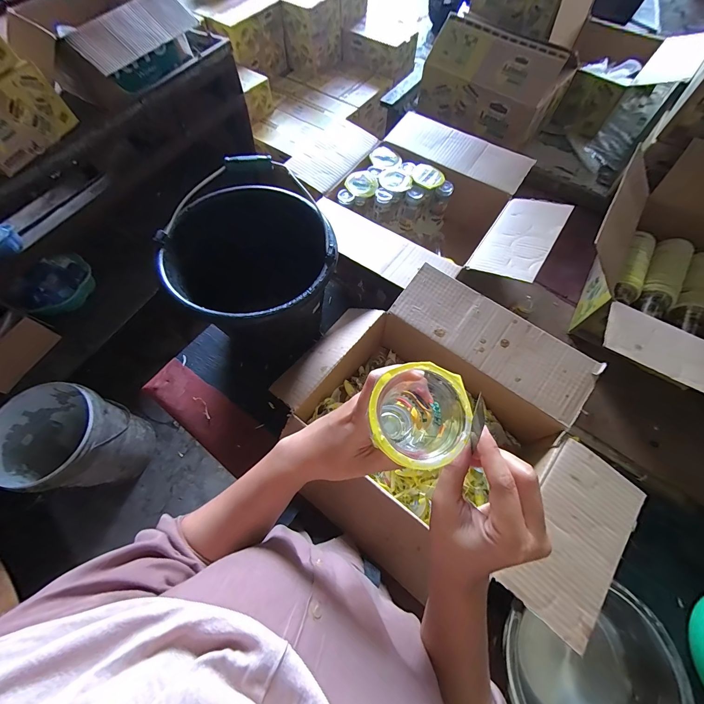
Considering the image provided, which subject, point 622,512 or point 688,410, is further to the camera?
point 688,410

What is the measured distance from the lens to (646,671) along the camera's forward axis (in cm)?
43.0

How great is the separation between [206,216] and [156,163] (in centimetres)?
81.3

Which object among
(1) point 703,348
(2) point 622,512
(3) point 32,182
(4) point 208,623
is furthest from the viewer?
(3) point 32,182

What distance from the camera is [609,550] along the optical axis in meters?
0.407

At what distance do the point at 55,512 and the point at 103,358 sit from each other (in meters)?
0.574

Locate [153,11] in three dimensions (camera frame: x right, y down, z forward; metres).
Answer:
(-0.564, -0.968, 0.891)

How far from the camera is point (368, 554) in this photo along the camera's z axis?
17.25 inches

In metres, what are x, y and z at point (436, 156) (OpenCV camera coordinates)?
(0.198, -0.460, 0.735)

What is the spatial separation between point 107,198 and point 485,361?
1.233 meters

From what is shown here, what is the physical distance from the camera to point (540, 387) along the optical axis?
1.597 ft

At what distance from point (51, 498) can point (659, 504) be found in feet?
5.725

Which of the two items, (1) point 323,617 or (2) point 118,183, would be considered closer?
(1) point 323,617

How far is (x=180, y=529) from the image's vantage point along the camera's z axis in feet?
0.992

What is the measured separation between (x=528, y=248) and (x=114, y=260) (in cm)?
134.9

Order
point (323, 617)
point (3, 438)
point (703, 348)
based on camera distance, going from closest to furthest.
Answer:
point (323, 617) < point (703, 348) < point (3, 438)

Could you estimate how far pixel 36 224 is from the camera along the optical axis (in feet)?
4.943

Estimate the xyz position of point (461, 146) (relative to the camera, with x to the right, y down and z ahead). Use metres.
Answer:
(0.258, -0.482, 0.735)

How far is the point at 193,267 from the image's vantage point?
0.569 meters

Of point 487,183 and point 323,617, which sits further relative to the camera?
point 487,183

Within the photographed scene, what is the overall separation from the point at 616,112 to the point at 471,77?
21.95 inches

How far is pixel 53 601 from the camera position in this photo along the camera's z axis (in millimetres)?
199

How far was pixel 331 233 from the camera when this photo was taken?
50.4 cm
